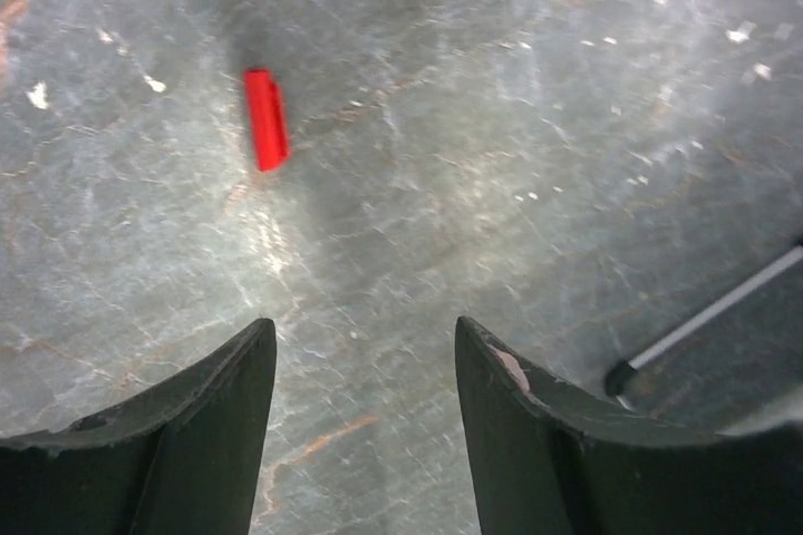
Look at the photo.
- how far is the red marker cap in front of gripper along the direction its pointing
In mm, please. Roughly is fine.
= 104
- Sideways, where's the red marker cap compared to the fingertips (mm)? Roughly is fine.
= left 41
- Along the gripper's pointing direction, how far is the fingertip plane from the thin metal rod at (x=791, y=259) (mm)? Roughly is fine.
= 104
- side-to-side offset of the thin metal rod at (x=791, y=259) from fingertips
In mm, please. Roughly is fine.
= right 255
